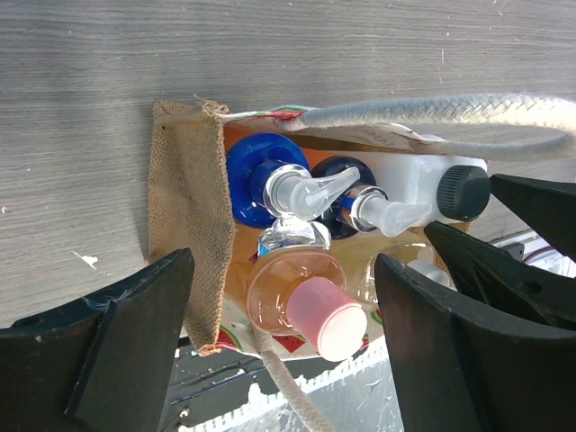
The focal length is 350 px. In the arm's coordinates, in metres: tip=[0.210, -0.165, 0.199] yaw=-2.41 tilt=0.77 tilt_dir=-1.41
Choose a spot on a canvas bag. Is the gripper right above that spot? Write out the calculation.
Canvas bag: pixel (189, 198)
Going straight down, the gripper lands at: (238, 226)
Error right in the image ≈ -0.013 m
Error up in the image ≈ 0.006 m
Image right, in the arm's axes = (cos(yaw), sin(yaw)) = (cos(-2.41), sin(-2.41)) = (-0.744, -0.668)
Image up, in the arm's axes = (-sin(yaw), cos(yaw)) = (0.668, -0.744)
Move = error right × image right + error up × image up = -0.013 × (-0.744, -0.668) + 0.006 × (0.668, -0.744) = (0.014, 0.004) m
Target = tip + move = (0.210, -0.165) + (0.014, 0.004) = (0.224, -0.161) m
Length of the move = √(0.014² + 0.004²) = 0.015 m
Lined up (within 0.02 m)? 0.015 < 0.02, so yes
